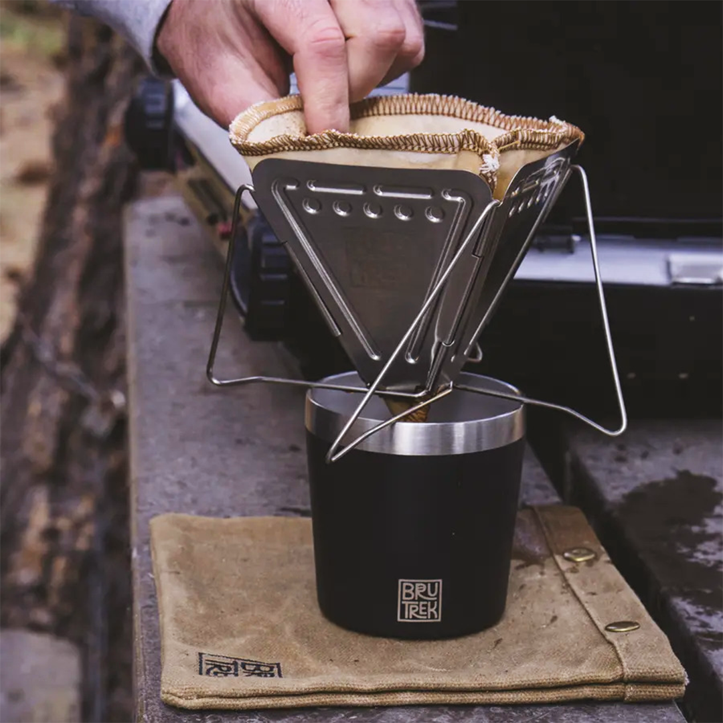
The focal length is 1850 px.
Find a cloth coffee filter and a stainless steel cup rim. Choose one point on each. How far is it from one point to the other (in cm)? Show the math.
Cloth coffee filter: at (406, 143), depth ≈ 68.9 cm
Stainless steel cup rim: at (426, 436), depth ≈ 72.7 cm
Difference across the image ≈ 11.1 cm
Depth difference = 72.7 − 68.9 = 3.8 cm
Distance = √(difference across the image² + depth difference²) = √(11.1² + 3.8²) = 11.7 cm
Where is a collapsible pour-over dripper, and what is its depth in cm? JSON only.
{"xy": [413, 244], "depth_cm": 70.6}
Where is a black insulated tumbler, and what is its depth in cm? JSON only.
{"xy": [414, 511], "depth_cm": 73.4}
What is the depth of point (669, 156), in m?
0.92
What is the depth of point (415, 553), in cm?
74.1
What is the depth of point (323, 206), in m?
0.70
